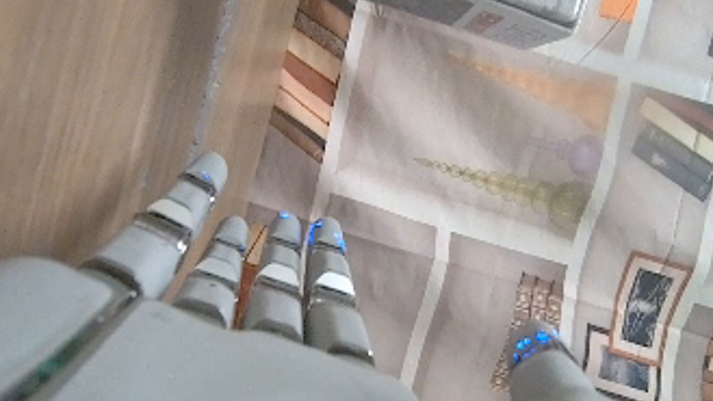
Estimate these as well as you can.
- What's the distance to the surface at [590, 83] from the camera position?
- 55.7 cm.
- Which of the surface at [545, 154] or the surface at [131, 14] is the shorter distance from the camera?
- The surface at [131, 14].
- How far off is the surface at [334, 183] from whoever took this picture?
- 54.0 cm.
- Find the real distance, not the image one, between the surface at [131, 14] and the surface at [545, 154].
- 49.0 cm.
